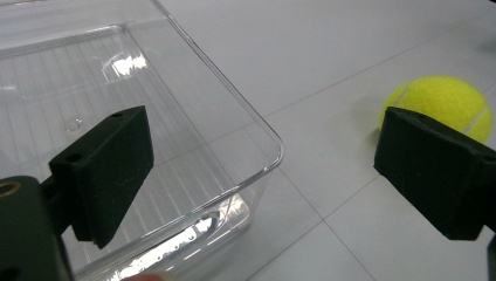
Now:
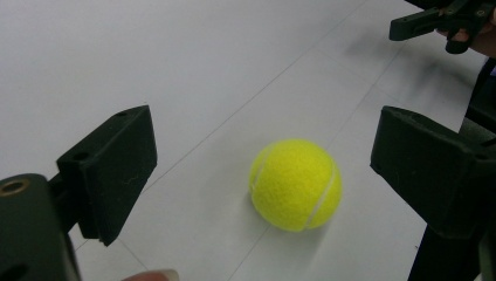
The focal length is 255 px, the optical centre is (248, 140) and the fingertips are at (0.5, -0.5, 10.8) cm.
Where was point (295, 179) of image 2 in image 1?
[447, 97]
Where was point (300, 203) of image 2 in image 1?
[451, 120]
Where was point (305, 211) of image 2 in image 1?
[457, 128]
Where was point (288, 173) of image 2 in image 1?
[439, 92]
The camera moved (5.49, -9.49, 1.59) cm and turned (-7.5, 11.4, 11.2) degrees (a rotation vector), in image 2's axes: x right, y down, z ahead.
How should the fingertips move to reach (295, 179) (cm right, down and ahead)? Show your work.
Same point in image 1: (447, 97)
Lens distortion: small
Corrected for the turn = (447, 97) rotated by (7.5, -11.4, -11.2) degrees = (368, 39)
Parallax in y = 39 - 179 = -140 px
Pixels from centre = 39 - 140 = -101 px
Depth = (focal length * move down - pixels from centre * move ahead) / parallax = (255 * (-9.49) - (-101) * 1.59) / (-140) = (-2419.95 - (-160.59)) / (-140) = -2259.36 / (-140) = 16.1 cm
Right of the camera = (x - centre x) * depth / focal length = (295 - 248) * 16.1 / 255 = 3.0 cm
Down from the camera = (y - centre y) * depth / focal length = (179 - 140) * 16.1 / 255 = 2.5 cm
From the fingertips = (right, down, depth) - fingertips = (3.0, 2.5, 16.1) - (0.5, -0.5, 10.8) = (2.5, 3.0, 5.3) cm
Between the fingers? no
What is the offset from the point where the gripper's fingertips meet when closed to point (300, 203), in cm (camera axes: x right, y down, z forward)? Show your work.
Same point in image 1: (451, 120)
Lens distortion: small
Corrected for the turn = (451, 120) rotated by (7.5, -11.4, -11.2) degrees = (373, 59)
Parallax in y = 59 - 203 = -144 px
Pixels from centre = 59 - 140 = -81 px
Depth = (focal length * move down - pixels from centre * move ahead) / parallax = (255 * (-9.49) - (-81) * 1.59) / (-144) = (-2419.95 - (-128.79)) / (-144) = -2291.16 / (-144) = 15.9 cm
Right of the camera = (x - centre x) * depth / focal length = (300 - 248) * 15.9 / 255 = 3.2 cm
Down from the camera = (y - centre y) * depth / focal length = (203 - 140) * 15.9 / 255 = 3.9 cm
From the fingertips = (right, down, depth) - fingertips = (3.2, 3.9, 15.9) - (0.5, -0.5, 10.8) = (2.7, 4.4, 5.1) cm
Between the fingers? no
